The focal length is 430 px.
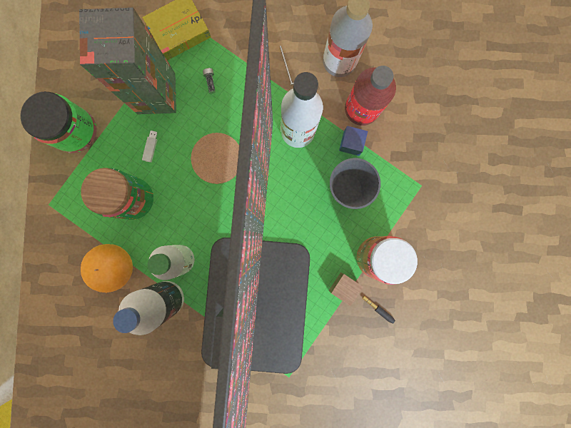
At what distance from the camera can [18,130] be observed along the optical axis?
3.106 ft

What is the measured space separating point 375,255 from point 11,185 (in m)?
0.791

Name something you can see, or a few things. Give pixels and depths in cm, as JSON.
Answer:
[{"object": "bottle", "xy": [370, 95], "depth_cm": 63.7}, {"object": "box", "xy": [177, 27], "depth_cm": 73.4}, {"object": "coaster", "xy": [215, 158], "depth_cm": 74.8}]

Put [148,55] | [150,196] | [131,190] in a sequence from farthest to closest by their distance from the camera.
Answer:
[150,196] → [131,190] → [148,55]

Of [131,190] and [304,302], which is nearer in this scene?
[131,190]

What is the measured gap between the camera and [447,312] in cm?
74.3

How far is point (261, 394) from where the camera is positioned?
0.731 meters

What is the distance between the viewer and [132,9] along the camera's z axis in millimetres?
541

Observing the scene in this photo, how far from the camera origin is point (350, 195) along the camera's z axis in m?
0.748

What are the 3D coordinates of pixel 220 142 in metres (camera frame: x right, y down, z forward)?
(-0.114, -0.125, 0.750)

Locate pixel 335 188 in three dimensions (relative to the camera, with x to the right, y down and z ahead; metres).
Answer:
(0.086, -0.044, 0.748)

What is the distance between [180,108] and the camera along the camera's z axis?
29.77 inches

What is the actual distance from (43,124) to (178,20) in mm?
280

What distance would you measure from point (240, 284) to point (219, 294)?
0.427 m

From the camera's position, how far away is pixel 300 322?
2.390 feet

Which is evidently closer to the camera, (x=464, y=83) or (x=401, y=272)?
(x=401, y=272)

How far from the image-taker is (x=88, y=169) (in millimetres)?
748

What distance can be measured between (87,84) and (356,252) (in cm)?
55.5
